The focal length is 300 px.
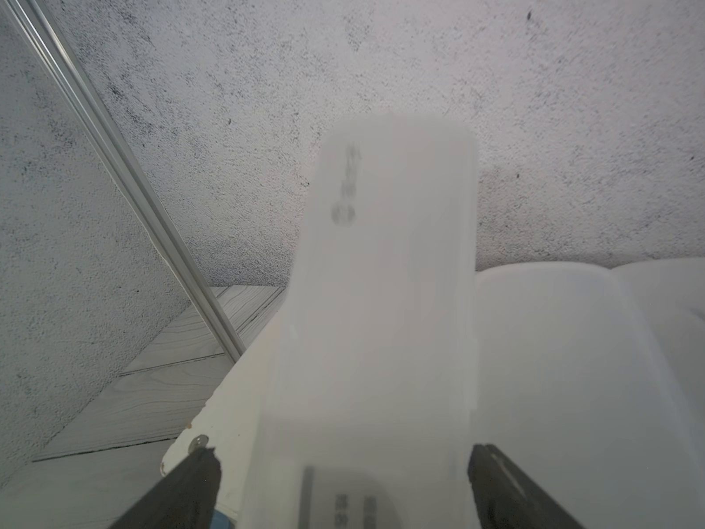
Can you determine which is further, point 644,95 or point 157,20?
point 157,20

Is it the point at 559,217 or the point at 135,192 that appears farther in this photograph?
the point at 135,192

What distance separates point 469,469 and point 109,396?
0.578 meters

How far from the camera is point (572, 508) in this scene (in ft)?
0.378

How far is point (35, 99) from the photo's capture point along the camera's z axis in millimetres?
374

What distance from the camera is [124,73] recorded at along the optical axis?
0.371 meters

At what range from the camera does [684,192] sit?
0.267 m

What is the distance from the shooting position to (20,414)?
0.363m

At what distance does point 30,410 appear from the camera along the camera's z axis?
14.61 inches

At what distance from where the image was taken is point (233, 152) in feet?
1.257

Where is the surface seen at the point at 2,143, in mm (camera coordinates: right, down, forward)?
(-418, -135, 349)

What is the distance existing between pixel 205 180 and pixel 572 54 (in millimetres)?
425

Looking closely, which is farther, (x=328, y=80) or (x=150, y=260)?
(x=150, y=260)

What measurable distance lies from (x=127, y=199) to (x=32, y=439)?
1.076 ft

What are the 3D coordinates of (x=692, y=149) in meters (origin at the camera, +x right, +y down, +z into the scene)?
(0.276, -0.087, 0.253)

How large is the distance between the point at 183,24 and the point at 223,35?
0.047 m

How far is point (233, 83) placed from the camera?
1.096ft

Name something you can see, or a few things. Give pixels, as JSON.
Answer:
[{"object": "frosted case", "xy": [384, 275]}]
